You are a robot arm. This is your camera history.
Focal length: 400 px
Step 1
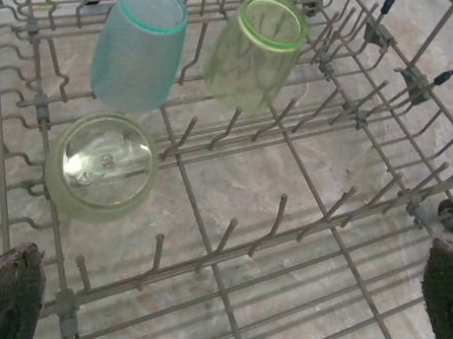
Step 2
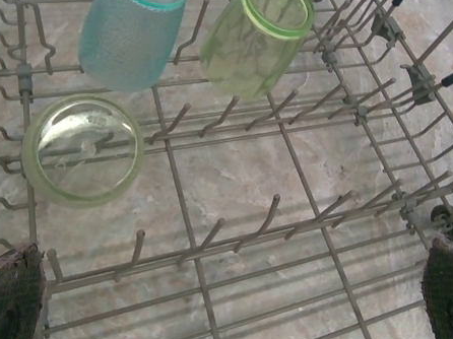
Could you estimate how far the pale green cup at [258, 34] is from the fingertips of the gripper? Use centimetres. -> 23.9
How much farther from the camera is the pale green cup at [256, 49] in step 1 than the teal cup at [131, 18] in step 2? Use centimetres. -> 5.1
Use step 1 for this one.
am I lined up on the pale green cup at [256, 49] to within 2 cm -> no
